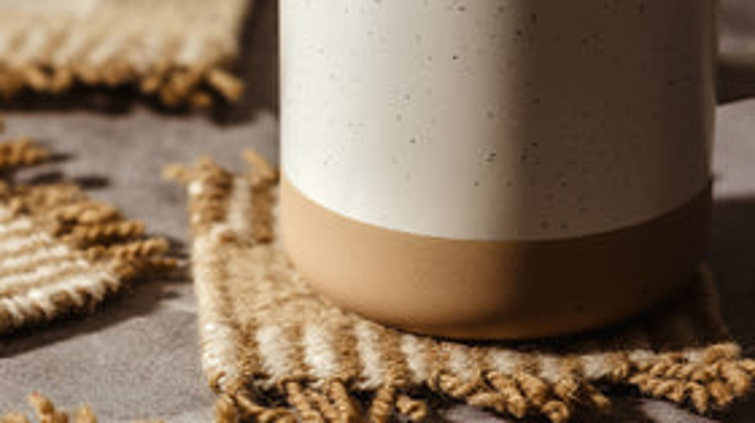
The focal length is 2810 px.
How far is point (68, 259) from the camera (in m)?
0.598
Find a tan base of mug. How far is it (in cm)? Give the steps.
Position in the image: (492, 270)
Opposite edges: (292, 259), (691, 270)
Apparent span = √((691 − 292)² + (270 − 259)²) = 399 px
True span ≈ 7.8 cm
Distance = focal length × true span / apparent span = 2810 × 7.8 / 399 = 54.9 cm
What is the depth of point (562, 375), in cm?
55.0
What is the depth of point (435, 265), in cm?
54.9
